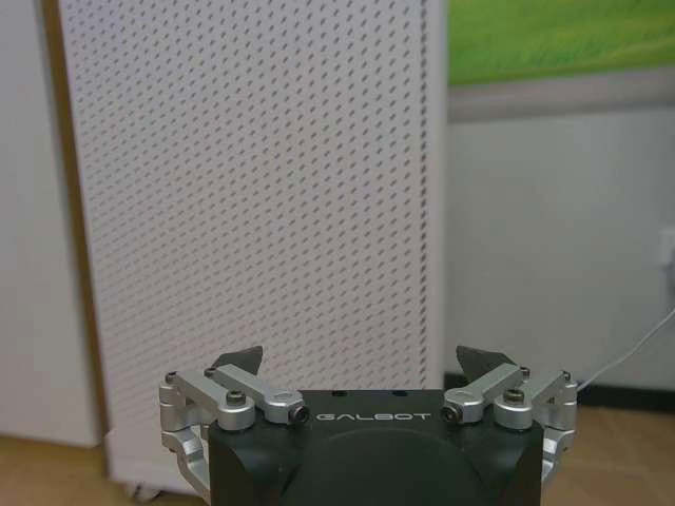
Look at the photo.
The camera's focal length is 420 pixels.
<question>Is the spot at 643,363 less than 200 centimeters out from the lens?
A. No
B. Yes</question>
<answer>B.</answer>
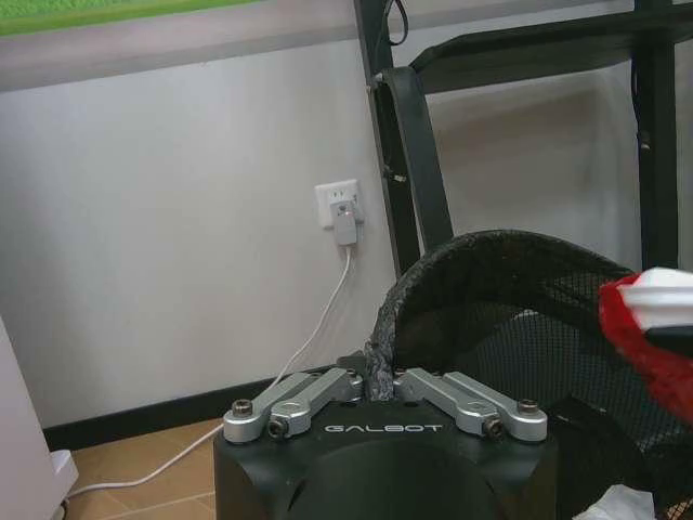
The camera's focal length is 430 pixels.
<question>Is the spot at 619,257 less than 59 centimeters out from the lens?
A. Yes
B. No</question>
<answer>B.</answer>
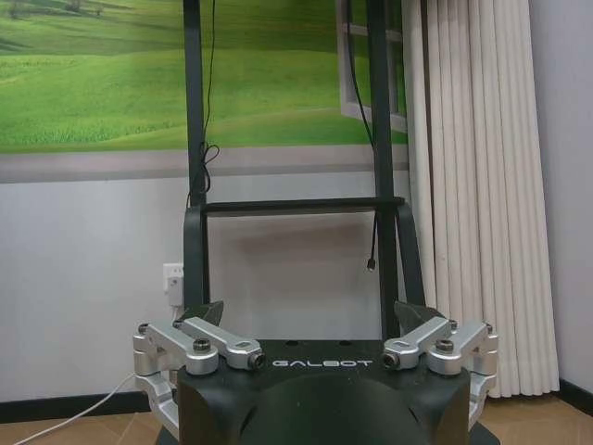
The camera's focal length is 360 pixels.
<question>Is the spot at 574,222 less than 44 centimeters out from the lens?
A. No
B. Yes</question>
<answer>A.</answer>
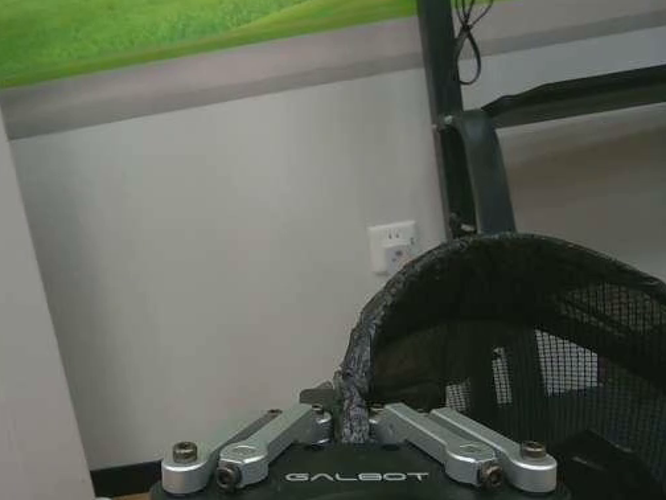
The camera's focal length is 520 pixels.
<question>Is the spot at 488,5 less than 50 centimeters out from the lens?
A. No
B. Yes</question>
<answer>A.</answer>
